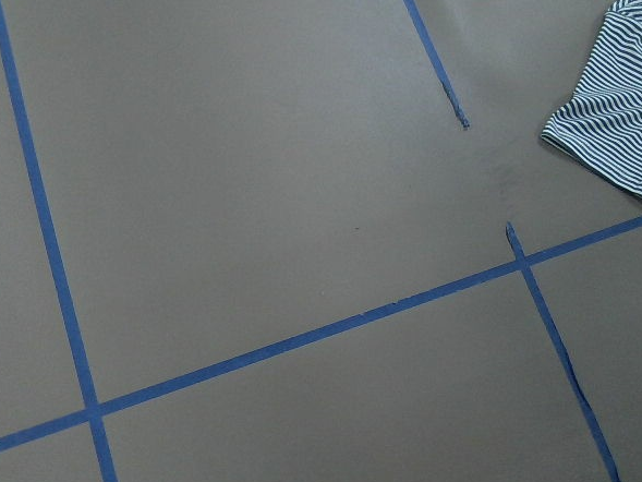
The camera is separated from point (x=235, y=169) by 47.0 centimetres.
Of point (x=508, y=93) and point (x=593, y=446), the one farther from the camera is point (x=508, y=93).
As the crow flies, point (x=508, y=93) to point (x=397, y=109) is 12.6 centimetres.
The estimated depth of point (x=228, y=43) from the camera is 50.4 centimetres.
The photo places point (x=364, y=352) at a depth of 44.4 centimetres.
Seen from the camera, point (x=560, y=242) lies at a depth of 50.1 centimetres.
